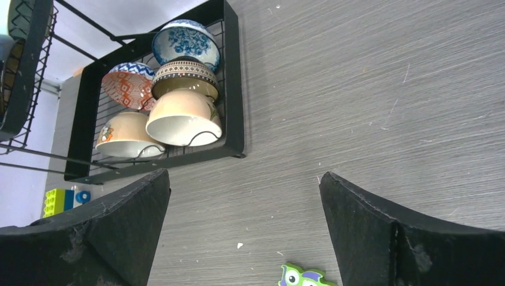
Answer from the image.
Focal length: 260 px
the plain cream bowl at [167, 127] vs the reddish patterned bowl at [127, 81] nearer: plain cream bowl
breadth of the plain cream bowl at [167, 127] (millimeters): 99
the reddish patterned bowl at [127, 81] ↔ the plain cream bowl at [167, 127] distance (millimeters): 147
